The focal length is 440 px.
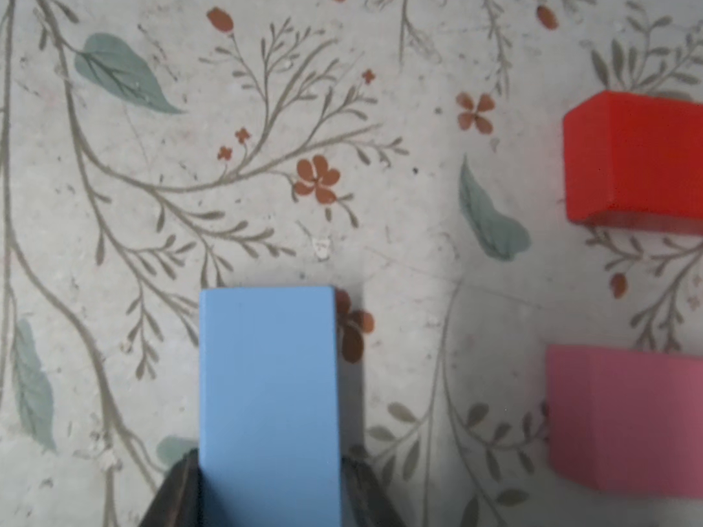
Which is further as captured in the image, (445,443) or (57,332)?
(445,443)

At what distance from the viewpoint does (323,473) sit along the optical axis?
90 millimetres

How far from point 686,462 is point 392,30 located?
4.73 inches

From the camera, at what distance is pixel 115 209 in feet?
0.328

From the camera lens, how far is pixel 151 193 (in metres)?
0.103

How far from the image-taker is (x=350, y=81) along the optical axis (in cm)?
12.0

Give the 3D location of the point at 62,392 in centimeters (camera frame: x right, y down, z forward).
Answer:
(-6.7, 2.8, 9.2)

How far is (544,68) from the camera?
13.6 cm

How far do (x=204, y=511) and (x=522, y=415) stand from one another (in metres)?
0.080

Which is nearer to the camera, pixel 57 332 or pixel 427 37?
pixel 57 332

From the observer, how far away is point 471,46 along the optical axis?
131mm

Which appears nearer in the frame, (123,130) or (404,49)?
(123,130)

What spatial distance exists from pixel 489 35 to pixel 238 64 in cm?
7.4

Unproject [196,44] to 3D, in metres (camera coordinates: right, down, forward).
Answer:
(-0.042, -0.056, 0.110)

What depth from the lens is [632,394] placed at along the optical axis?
111mm

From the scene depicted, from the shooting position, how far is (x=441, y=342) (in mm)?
117

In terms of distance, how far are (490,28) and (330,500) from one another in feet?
0.411

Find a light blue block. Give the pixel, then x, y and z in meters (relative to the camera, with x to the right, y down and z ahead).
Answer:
(270,448), at (-0.017, 0.035, 0.089)
